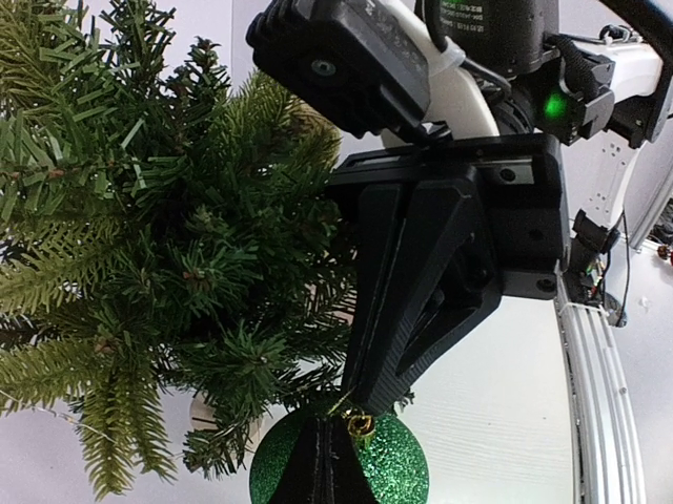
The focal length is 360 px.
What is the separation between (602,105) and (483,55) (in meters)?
0.104

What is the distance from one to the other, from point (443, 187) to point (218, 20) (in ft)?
2.325

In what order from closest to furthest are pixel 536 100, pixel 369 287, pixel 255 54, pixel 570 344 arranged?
pixel 255 54 → pixel 369 287 → pixel 536 100 → pixel 570 344

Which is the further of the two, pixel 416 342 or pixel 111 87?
pixel 416 342

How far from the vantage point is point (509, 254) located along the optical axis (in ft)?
0.444

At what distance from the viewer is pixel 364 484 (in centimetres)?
6.0

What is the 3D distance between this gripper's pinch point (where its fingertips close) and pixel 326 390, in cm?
7.7

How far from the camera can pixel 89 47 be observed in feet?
0.284

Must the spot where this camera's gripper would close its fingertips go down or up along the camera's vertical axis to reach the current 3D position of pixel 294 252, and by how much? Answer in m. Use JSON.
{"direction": "up", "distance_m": 0.050}

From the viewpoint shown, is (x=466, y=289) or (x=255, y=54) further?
(x=466, y=289)

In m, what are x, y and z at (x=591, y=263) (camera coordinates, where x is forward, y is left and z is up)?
(0.532, -0.484, -0.031)

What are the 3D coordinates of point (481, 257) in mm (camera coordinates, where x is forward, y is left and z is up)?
(129, -59, -4)

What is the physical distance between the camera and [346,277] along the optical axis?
0.160m

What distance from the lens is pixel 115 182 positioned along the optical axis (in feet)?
0.346

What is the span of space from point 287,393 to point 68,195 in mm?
137

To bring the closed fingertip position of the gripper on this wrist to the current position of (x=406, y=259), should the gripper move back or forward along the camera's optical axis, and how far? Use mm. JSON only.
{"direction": "forward", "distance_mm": 22}

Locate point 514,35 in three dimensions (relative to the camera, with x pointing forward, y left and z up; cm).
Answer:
(12.8, -8.5, 9.6)

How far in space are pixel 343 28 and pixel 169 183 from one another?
0.077m

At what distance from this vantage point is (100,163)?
0.095 meters

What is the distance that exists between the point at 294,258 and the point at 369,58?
0.083 m

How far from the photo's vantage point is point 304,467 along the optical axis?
0.067 meters

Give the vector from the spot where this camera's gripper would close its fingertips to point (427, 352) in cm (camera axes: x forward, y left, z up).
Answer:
(3.2, -3.7, 1.3)

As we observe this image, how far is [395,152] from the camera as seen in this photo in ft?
0.498

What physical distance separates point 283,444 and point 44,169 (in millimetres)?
113

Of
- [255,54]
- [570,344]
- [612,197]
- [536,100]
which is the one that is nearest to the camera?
[255,54]

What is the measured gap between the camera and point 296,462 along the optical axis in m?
0.068
